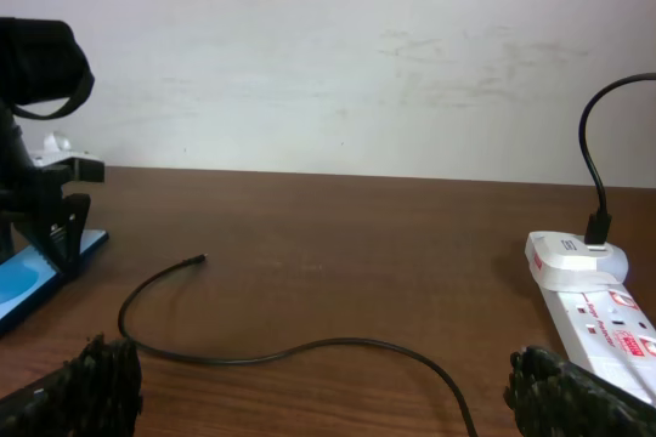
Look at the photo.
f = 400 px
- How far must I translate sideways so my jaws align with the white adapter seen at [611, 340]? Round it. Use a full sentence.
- To line the gripper up with the white adapter seen at [611, 340], it needs to move 20 cm to the right.
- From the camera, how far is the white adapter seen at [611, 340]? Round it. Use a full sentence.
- The range from the camera to the white adapter seen at [611, 340] is 29 cm.
